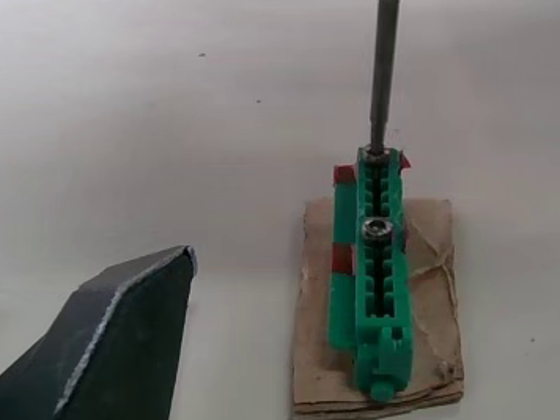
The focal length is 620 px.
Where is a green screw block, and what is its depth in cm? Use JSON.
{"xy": [370, 296], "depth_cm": 9.5}
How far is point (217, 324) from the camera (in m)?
0.111
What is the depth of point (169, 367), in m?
0.092
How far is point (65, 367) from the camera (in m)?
0.064
